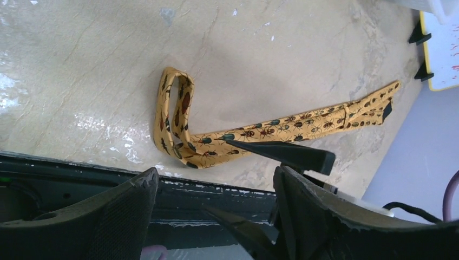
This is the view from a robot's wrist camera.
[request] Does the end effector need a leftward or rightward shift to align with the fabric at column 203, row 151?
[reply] left
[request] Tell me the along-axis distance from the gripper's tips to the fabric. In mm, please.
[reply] 102
